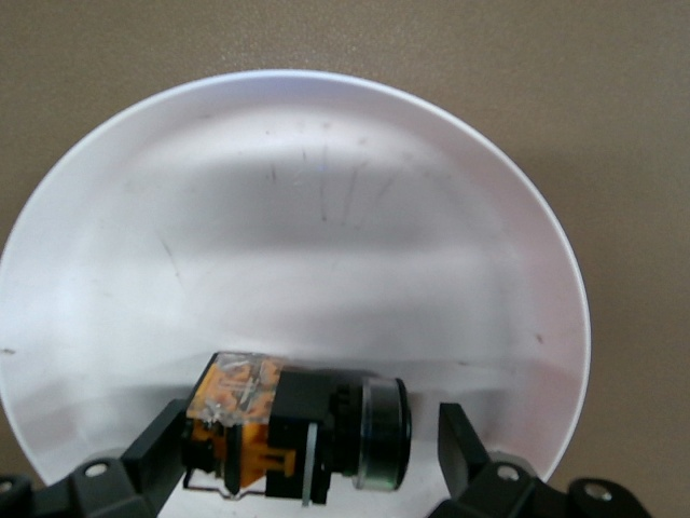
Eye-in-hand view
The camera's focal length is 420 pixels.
How far is the plate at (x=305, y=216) from me, looking through this camera in centimetres? Round it. Don't use digits.
Answer:
Thirteen centimetres.
sideways and vertical correction to aim the gripper at the plate in centimetres? Round it. Don't use digits.
Answer:
Left zero centimetres / up eight centimetres.
